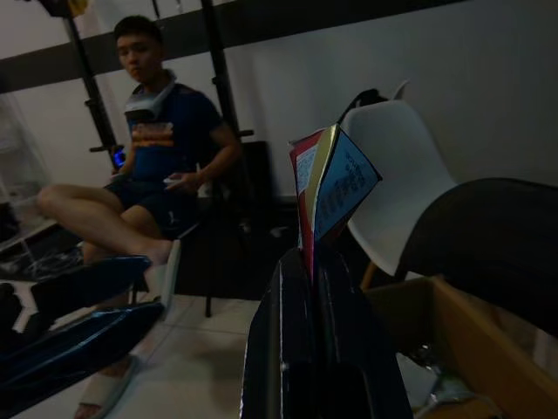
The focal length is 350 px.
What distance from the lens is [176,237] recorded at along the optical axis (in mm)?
1280

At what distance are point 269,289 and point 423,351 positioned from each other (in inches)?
22.08

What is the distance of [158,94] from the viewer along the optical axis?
1.339m

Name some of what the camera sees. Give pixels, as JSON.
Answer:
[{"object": "person", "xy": [153, 167]}]

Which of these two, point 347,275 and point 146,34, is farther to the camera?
point 146,34

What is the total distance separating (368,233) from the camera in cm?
101.4

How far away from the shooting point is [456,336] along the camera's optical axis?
1.679 feet

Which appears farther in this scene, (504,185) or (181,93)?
(181,93)

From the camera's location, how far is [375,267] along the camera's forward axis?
3.818ft

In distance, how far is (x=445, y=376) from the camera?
0.498 m

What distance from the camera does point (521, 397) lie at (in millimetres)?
404

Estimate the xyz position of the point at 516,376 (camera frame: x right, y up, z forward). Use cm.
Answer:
(27.3, -19.9, 40.7)

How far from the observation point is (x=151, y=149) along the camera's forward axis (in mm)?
1379

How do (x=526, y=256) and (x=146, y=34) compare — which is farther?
(x=146, y=34)

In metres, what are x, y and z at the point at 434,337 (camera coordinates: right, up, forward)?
(0.251, -0.215, 0.570)

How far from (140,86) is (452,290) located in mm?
1353

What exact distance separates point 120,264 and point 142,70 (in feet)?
4.198
